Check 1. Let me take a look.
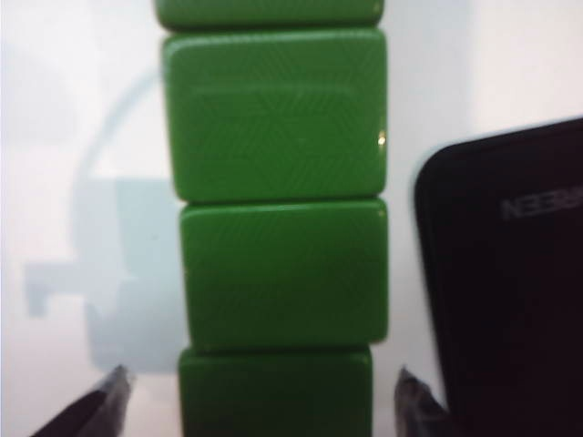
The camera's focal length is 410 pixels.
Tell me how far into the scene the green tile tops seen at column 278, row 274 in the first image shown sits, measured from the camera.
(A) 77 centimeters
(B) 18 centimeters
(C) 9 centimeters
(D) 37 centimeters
C
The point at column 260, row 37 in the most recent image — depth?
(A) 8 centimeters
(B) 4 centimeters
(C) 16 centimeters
A
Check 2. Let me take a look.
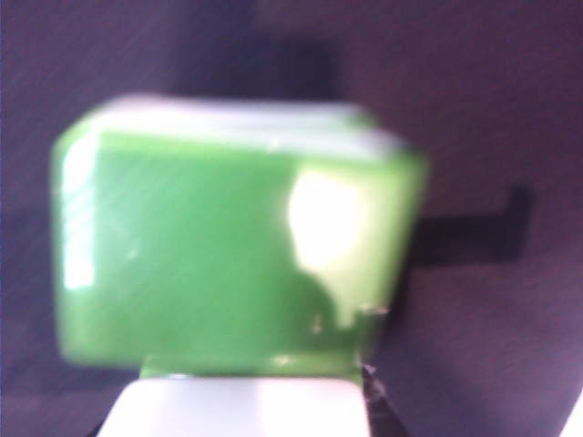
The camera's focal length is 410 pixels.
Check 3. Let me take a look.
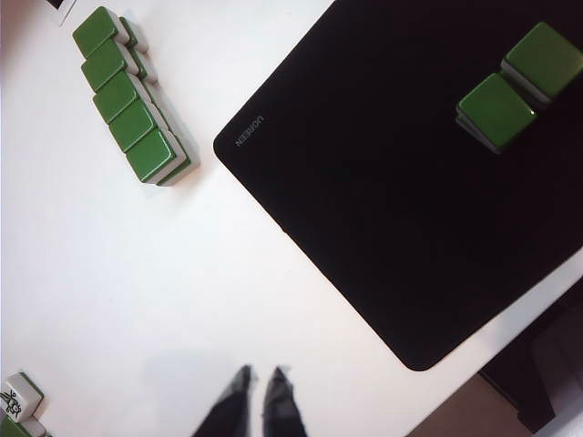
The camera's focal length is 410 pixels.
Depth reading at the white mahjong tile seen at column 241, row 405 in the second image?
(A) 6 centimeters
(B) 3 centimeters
A
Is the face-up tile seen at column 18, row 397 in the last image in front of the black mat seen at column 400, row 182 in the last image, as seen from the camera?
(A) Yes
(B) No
B
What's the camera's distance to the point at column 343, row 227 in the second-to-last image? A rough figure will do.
6 centimeters
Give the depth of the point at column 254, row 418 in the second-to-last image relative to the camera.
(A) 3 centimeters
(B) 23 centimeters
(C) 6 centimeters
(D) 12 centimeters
C
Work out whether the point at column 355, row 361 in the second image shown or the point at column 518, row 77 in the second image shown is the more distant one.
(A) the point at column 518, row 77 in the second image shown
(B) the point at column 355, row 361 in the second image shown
A
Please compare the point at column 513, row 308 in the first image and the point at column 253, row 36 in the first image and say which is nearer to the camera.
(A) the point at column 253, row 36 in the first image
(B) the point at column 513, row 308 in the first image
A
